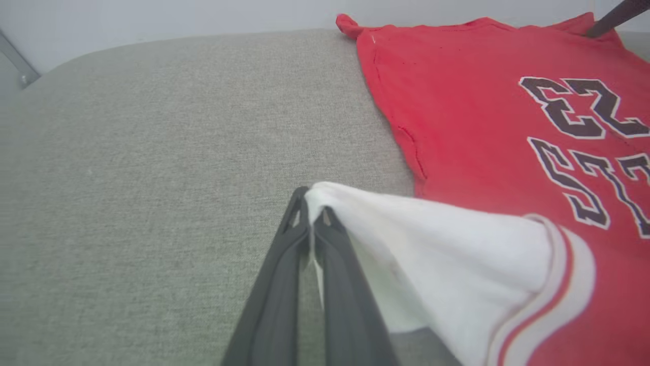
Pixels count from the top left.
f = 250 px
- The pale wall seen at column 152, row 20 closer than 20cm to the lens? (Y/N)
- N.
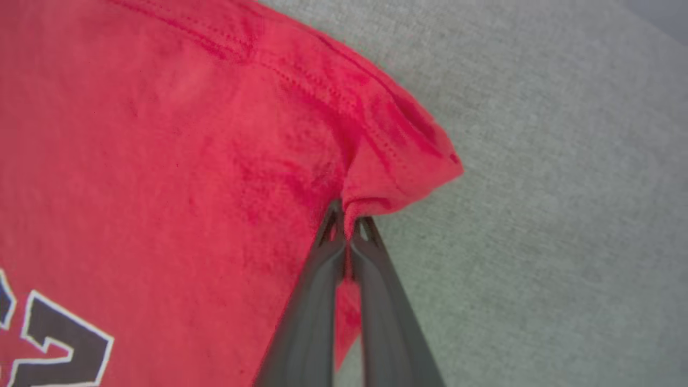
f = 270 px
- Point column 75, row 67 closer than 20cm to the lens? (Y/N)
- Y.
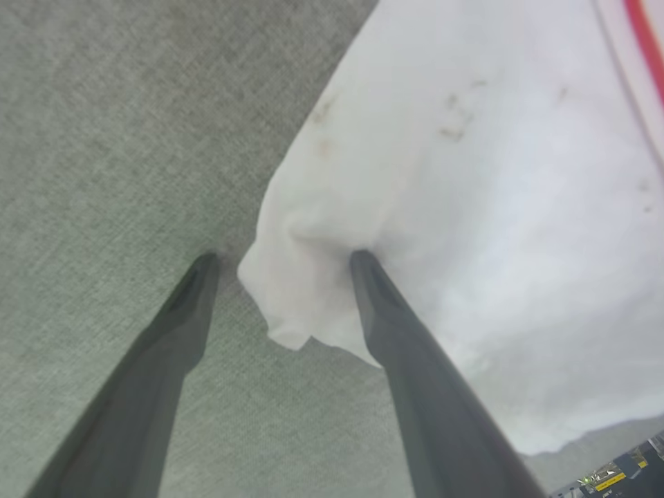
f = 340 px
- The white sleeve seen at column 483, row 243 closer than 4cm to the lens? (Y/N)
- N.
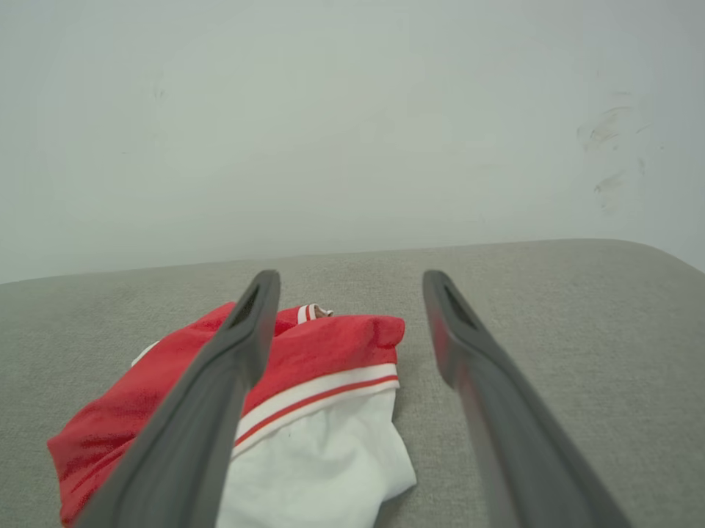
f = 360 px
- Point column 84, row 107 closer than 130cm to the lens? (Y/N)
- Y.
